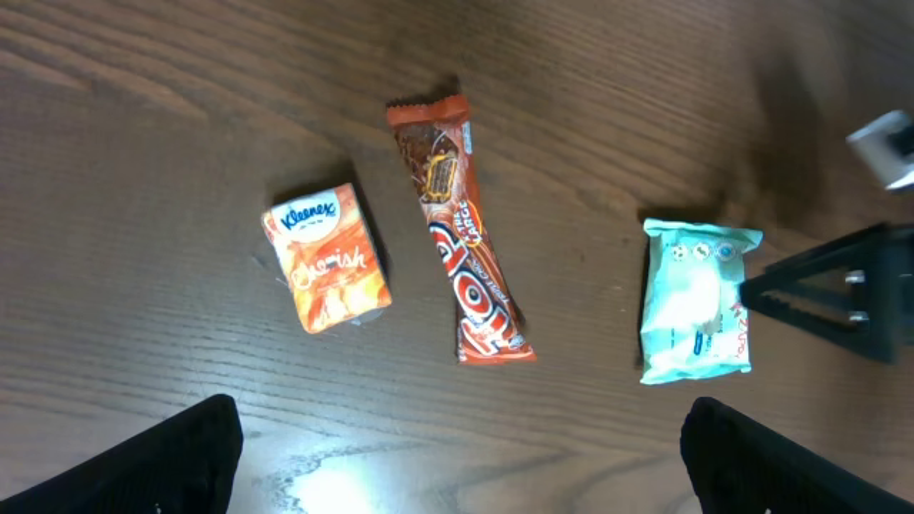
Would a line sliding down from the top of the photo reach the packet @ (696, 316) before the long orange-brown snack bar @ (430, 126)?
no
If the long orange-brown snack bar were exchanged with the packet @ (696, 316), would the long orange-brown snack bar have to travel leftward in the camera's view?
no
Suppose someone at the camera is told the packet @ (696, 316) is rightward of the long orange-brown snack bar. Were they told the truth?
yes
